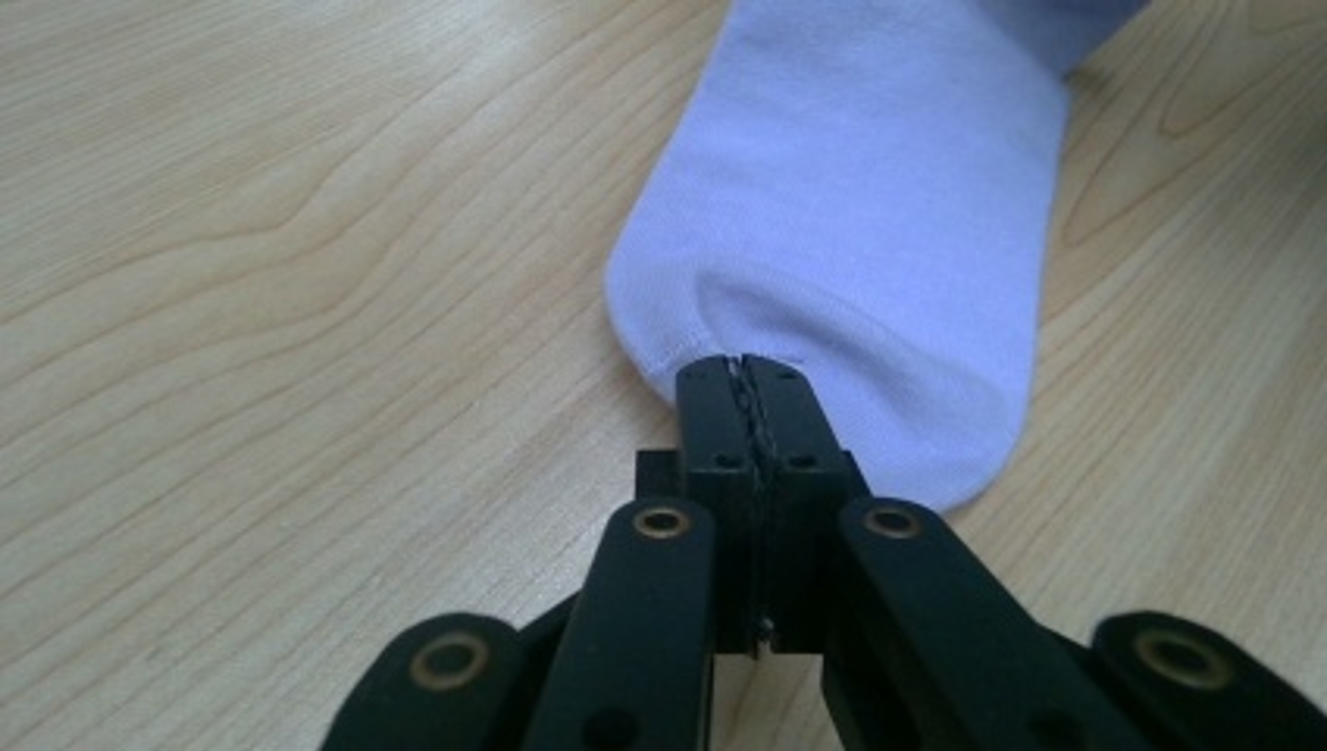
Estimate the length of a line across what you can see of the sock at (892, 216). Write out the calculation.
True span ≈ 8.0 cm
Edge pixels: (665, 154), (1042, 258)
Apparent span = sqrt((1042 - 665)^2 + (258 - 154)^2) = 391 px
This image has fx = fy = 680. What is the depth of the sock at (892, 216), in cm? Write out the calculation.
Distance = focal length * true span / apparent span = 680 * 8.0 / 391 = 13.9 cm
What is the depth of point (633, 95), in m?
0.16
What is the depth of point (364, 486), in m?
0.11
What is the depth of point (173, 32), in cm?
16.3
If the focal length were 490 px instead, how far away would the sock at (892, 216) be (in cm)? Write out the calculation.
Distance = focal length * true span / apparent span = 490 * 8.0 / 391 = 10.0 cm
